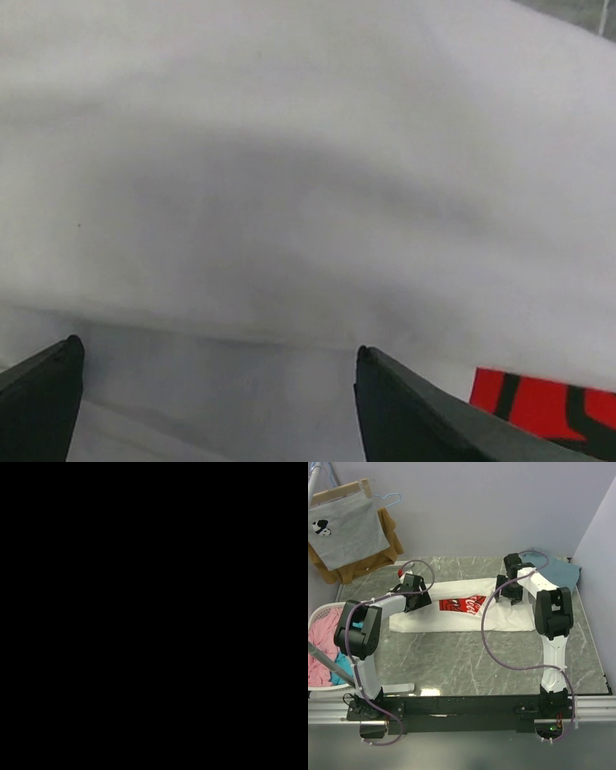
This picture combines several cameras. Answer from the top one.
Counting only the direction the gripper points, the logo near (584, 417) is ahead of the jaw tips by 0.7cm.
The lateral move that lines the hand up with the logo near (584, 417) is 12.3cm to the right.
